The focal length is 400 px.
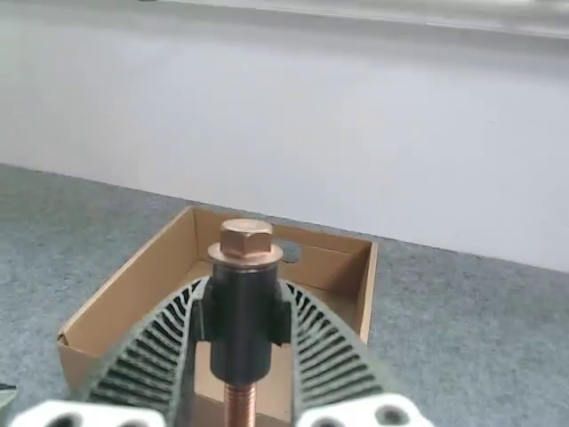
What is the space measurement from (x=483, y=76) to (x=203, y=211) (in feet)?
1.019

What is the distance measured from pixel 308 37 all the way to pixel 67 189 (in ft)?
1.251

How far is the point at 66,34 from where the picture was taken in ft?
1.671

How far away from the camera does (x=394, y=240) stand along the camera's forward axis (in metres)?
0.508

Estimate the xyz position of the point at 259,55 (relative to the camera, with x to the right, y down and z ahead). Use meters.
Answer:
(-0.036, -0.180, 0.458)

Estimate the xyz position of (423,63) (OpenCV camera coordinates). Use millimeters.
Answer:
(137, -155, 416)

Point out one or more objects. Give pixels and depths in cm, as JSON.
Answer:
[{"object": "copper-coloured hex-head bolt", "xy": [244, 240], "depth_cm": 10.8}, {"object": "black cylindrical sleeve", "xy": [241, 319], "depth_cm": 11.1}]

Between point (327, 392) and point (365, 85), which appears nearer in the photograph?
point (327, 392)

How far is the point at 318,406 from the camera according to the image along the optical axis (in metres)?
0.078

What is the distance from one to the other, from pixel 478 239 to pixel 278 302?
1.425 feet

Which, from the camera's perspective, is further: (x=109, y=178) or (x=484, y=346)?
(x=109, y=178)

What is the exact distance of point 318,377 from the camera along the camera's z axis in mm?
85

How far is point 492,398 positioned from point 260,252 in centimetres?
29.0

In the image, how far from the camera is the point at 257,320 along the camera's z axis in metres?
0.113

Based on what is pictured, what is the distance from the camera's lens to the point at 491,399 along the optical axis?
311 mm

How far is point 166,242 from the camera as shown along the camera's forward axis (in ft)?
1.144

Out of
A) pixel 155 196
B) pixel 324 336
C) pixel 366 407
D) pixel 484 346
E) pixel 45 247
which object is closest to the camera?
pixel 366 407

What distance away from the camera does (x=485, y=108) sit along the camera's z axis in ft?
1.366
